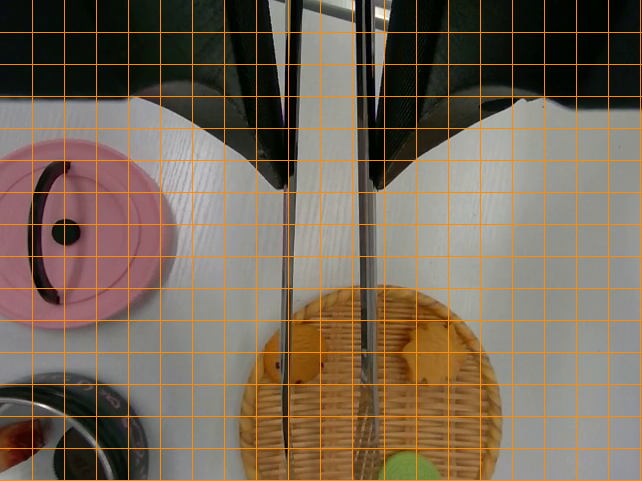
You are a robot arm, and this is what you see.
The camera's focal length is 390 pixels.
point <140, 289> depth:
24.9cm.
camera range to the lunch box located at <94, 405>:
21.5cm.
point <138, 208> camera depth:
25.5cm.
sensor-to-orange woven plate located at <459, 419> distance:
27.2cm.
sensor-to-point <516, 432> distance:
29.3cm.
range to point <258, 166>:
11.9cm.
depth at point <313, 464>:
25.7cm.
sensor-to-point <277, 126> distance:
11.2cm.
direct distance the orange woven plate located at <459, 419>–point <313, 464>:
10.6cm.
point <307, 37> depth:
30.5cm.
